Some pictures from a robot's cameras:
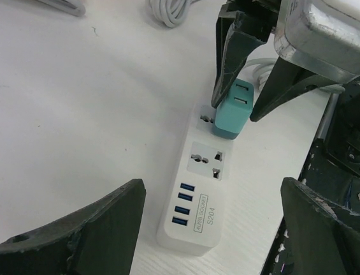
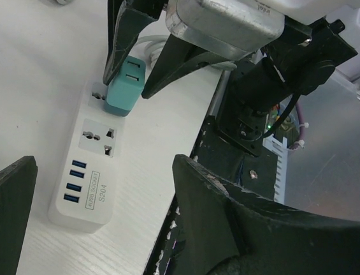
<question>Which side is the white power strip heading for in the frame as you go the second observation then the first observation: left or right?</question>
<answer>right</answer>
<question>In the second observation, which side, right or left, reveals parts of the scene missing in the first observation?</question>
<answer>right</answer>
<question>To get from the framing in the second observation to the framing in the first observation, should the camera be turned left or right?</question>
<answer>left</answer>
